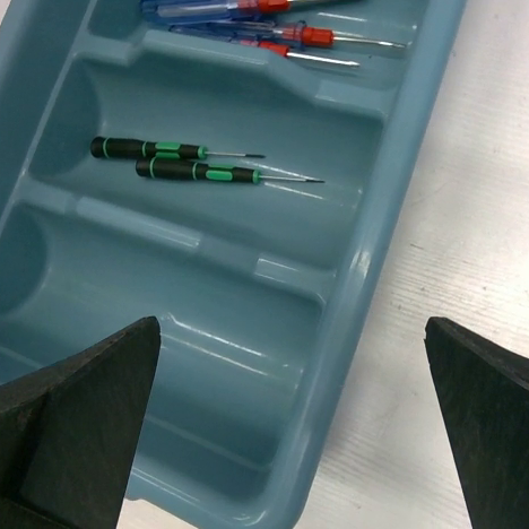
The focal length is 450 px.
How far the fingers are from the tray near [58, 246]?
About 0.278 m.
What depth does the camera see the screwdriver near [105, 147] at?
About 0.352 m.
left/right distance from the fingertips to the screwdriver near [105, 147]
Left: 0.148 m.
